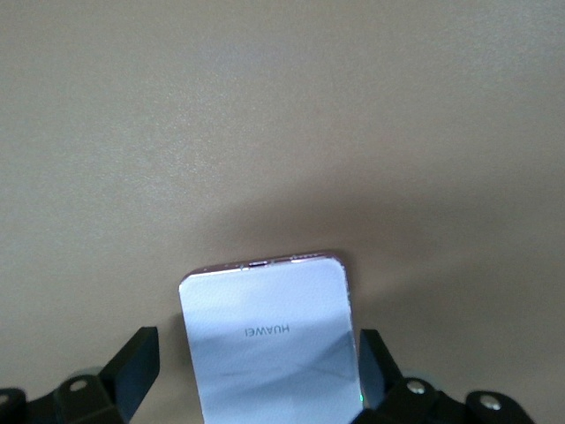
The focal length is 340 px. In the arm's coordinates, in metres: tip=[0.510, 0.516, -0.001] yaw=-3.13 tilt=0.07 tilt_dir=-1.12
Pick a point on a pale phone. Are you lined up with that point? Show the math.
Pale phone: at (269, 341)
Where the gripper would land: (262, 337)
Error right in the picture ≈ 0.004 m
Error up in the picture ≈ 0.004 m
Picture right, in the arm's axes = (cos(yaw), sin(yaw)) = (cos(-3.13), sin(-3.13)) = (-1.000, -0.012)
Picture up, in the arm's axes = (-sin(yaw), cos(yaw)) = (0.012, -1.000)
Move = error right * picture right + error up * picture up = 0.004 * (-1.000, -0.012) + 0.004 * (0.012, -1.000) = (-0.004, -0.004) m
Goal = tip + move = (0.510, 0.516) + (-0.004, -0.004) = (0.506, 0.512) m
Distance to move = sqrt((-0.004)^2 + (-0.004)^2) = 0.006 m
Lined up (within 0.02 m)? 0.006 < 0.02, so yes
